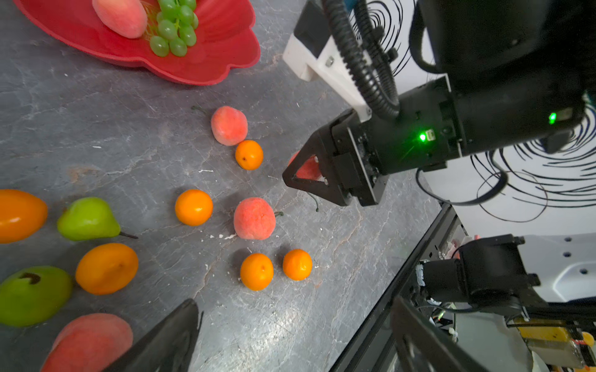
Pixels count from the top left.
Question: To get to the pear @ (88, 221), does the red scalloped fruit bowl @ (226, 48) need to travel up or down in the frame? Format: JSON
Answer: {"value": "down"}

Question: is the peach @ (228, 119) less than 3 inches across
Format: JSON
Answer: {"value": true}

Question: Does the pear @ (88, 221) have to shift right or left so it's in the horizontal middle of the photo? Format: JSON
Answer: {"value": "right"}

